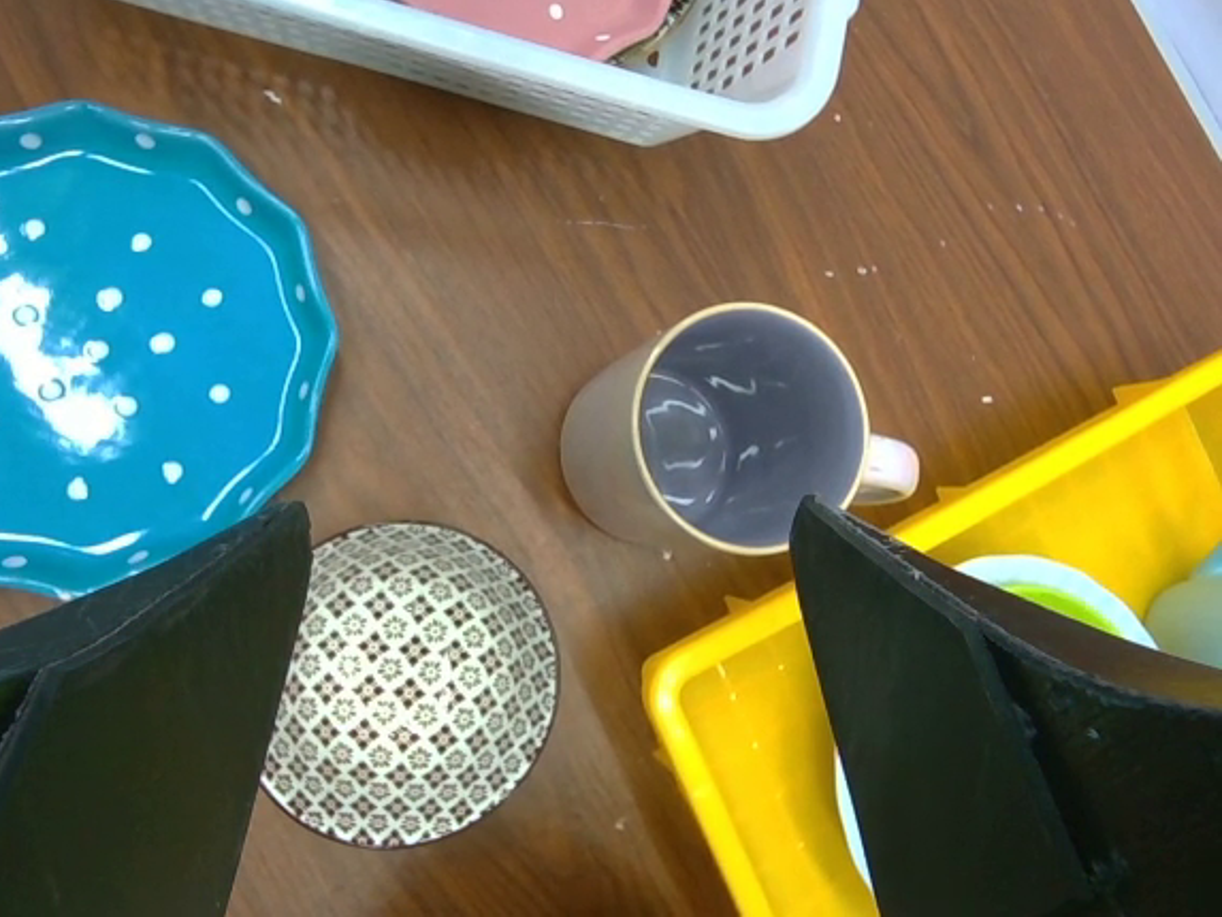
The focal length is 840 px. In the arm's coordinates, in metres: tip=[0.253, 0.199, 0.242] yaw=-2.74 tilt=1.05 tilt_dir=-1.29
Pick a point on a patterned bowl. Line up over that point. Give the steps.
Patterned bowl: at (419, 704)
Where the gripper would land: (454, 538)
Gap right in the image ≈ -0.011 m
Gap up in the image ≈ -0.061 m
Image right, in the arm's axes = (cos(yaw), sin(yaw)) = (cos(-2.74), sin(-2.74)) = (-0.920, -0.391)
Image up, in the arm's axes = (-sin(yaw), cos(yaw)) = (0.391, -0.920)
Move = gap right · image right + gap up · image up = -0.011 · (-0.920, -0.391) + (-0.061) · (0.391, -0.920) = (-0.014, 0.060) m
Target = tip + move = (0.253, 0.199) + (-0.014, 0.060) = (0.239, 0.259) m
Length of the move = √((-0.014)² + 0.060²) = 0.062 m
Already lined up (within 0.02 m)? 0.062 ≥ 0.02, so no
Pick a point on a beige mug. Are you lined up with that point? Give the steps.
Beige mug: at (702, 436)
Where the gripper would land: (454, 538)
Gap right in the image ≈ 0.117 m
Gap up in the image ≈ 0.048 m
Image right, in the arm's axes = (cos(yaw), sin(yaw)) = (cos(-2.74), sin(-2.74)) = (-0.920, -0.391)
Image up, in the arm's axes = (-sin(yaw), cos(yaw)) = (0.391, -0.920)
Move = gap right · image right + gap up · image up = 0.117 · (-0.920, -0.391) + 0.048 · (0.391, -0.920) = (-0.089, -0.090) m
Target = tip + move = (0.253, 0.199) + (-0.089, -0.090) = (0.164, 0.109) m
Length of the move = √((-0.089)² + (-0.090)²) = 0.127 m
Lined up (within 0.02 m)? 0.127 ≥ 0.02, so no
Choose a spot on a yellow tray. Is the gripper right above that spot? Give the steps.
Yellow tray: at (1116, 500)
Where the gripper would land: (454, 538)
Gap right in the image ≈ 0.358 m
Gap up in the image ≈ 0.023 m
Image right, in the arm's axes = (cos(yaw), sin(yaw)) = (cos(-2.74), sin(-2.74)) = (-0.920, -0.391)
Image up, in the arm's axes = (-sin(yaw), cos(yaw)) = (0.391, -0.920)
Move = gap right · image right + gap up · image up = 0.358 · (-0.920, -0.391) + 0.023 · (0.391, -0.920) = (-0.320, -0.161) m
Target = tip + move = (0.253, 0.199) + (-0.320, -0.161) = (-0.067, 0.038) m
Length of the move = √((-0.320)² + (-0.161)²) = 0.358 m
Lined up (within 0.02 m)? 0.358 ≥ 0.02, so no
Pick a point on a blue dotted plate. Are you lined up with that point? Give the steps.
Blue dotted plate: at (97, 331)
Where the gripper would land: (454, 538)
Gap right in the image ≈ -0.145 m
Gap up in the image ≈ 0.083 m
Image right, in the arm's axes = (cos(yaw), sin(yaw)) = (cos(-2.74), sin(-2.74)) = (-0.920, -0.391)
Image up, in the arm's axes = (-sin(yaw), cos(yaw)) = (0.391, -0.920)
Move = gap right · image right + gap up · image up = -0.145 · (-0.920, -0.391) + 0.083 · (0.391, -0.920) = (0.166, -0.020) m
Target = tip + move = (0.253, 0.199) + (0.166, -0.020) = (0.419, 0.179) m
Length of the move = √(0.166² + (-0.020)²) = 0.167 m
Lined up (within 0.02 m)? 0.167 ≥ 0.02, so no
